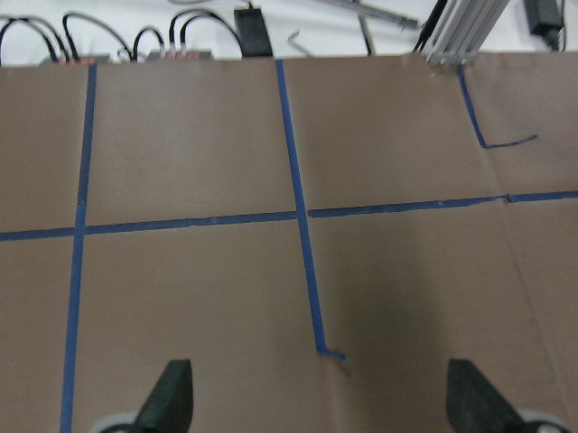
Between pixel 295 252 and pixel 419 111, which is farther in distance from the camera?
pixel 419 111

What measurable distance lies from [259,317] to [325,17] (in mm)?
526

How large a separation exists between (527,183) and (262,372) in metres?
0.39

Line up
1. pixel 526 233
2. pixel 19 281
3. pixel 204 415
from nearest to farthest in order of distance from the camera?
pixel 204 415, pixel 19 281, pixel 526 233

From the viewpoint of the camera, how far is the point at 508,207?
1.649 ft

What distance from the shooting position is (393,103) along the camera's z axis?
551 millimetres

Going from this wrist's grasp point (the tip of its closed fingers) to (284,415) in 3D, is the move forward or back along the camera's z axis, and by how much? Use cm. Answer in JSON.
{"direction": "forward", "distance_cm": 23.2}

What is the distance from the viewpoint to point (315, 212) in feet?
1.57

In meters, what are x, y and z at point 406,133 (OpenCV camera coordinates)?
(0.147, -0.107, 0.533)

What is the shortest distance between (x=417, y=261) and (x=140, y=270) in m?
0.30

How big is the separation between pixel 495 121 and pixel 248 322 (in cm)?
41.3

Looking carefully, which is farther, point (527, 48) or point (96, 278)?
point (527, 48)

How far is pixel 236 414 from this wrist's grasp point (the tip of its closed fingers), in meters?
0.27

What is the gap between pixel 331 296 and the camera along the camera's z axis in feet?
1.45

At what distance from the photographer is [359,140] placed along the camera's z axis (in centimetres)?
52.3

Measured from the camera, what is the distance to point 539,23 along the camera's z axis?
0.72 meters

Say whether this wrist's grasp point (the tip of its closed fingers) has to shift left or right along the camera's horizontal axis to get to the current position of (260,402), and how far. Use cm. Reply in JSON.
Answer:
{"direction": "left", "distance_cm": 4.1}

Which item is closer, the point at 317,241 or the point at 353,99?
the point at 317,241

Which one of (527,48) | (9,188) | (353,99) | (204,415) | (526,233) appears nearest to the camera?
(204,415)

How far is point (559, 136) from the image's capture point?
1.818ft

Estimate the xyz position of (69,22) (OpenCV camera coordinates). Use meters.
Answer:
(-0.342, -0.303, 0.644)

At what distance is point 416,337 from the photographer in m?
0.43

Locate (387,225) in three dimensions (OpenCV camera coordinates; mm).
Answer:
(111, 8, 480)

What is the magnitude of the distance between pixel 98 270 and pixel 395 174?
350 mm

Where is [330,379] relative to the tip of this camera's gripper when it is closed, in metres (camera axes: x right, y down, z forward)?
(0.025, 0.100, 0.248)

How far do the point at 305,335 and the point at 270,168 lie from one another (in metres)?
0.20

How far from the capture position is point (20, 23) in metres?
0.59
